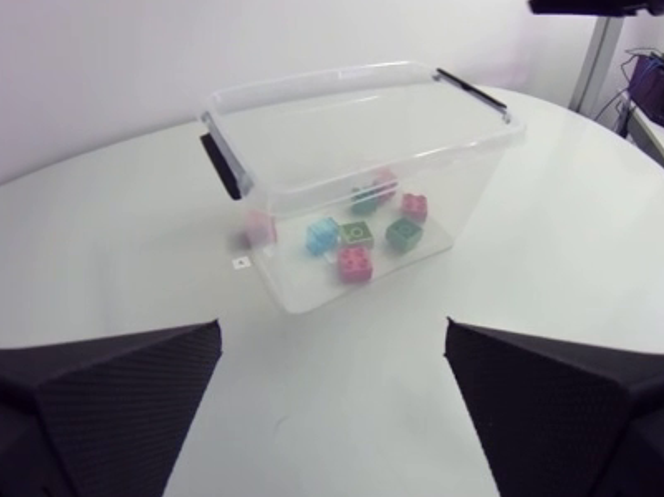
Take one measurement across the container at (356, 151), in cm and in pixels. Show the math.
True size: about 22.5 cm
Edges: (341, 69), (407, 266)
Size in the image = sqrt((407 - 341)^2 + (266 - 69)^2) = 208 px
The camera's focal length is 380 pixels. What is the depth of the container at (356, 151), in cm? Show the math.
Distance = focal length * true size / size in the image = 380 * 22.5 / 208 = 41.1 cm
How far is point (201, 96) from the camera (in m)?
0.638
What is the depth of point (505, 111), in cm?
33.9
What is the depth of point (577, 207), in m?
0.531
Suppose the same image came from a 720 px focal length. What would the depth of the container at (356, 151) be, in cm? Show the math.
Distance = focal length * true size / size in the image = 720 * 22.5 / 208 = 77.9 cm
